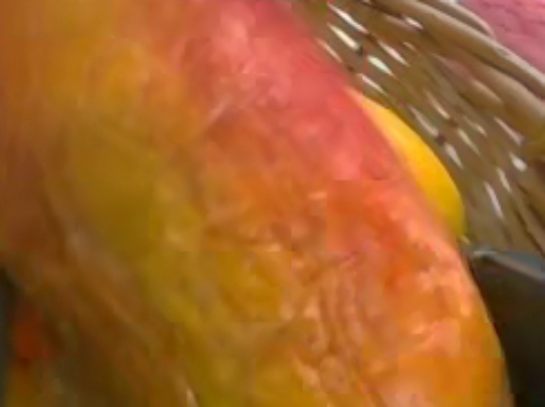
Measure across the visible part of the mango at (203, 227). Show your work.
True span ≈ 3.8 cm
Edges: (45, 314), (381, 132)
Span in the image = √((381 − 45)² + (314 − 132)²) = 382 px
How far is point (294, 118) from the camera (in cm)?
8.5
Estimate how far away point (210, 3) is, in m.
0.09
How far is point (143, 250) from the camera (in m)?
0.08
